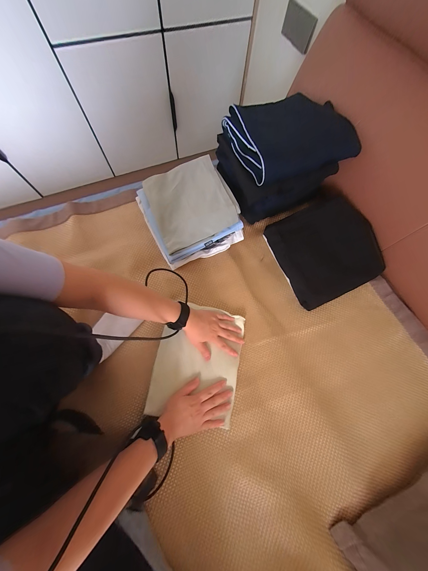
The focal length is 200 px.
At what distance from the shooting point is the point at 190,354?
18.87 inches

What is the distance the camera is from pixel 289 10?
685mm

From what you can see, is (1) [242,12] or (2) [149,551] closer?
(2) [149,551]

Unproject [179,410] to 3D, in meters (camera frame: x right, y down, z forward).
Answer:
(-0.072, 0.263, 0.411)

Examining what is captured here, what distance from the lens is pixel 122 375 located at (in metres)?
0.488

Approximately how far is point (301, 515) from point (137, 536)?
12.14 inches

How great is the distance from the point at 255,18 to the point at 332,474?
153.6 centimetres

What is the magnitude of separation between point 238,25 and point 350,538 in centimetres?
161.1

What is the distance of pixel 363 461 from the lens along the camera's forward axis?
413 mm

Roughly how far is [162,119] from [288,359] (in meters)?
1.359

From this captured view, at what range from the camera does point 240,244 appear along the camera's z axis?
0.583 m

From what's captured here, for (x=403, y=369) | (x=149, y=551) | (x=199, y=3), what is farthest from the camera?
(x=199, y=3)

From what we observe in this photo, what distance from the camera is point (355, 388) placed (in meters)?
0.468

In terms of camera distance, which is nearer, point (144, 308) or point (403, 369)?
point (144, 308)

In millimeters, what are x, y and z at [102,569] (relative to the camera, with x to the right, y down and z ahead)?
(-152, 385, 265)

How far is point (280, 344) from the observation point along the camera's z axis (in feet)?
1.618

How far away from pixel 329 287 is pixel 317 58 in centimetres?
66.6

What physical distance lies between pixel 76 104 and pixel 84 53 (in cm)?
32.3

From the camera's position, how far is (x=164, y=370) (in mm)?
464

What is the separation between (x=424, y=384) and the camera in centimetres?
47.4

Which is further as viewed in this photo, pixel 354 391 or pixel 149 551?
pixel 354 391

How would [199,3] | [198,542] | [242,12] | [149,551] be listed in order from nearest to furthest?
1. [149,551]
2. [198,542]
3. [199,3]
4. [242,12]

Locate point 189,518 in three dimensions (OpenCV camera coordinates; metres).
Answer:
(-0.047, 0.451, 0.378)
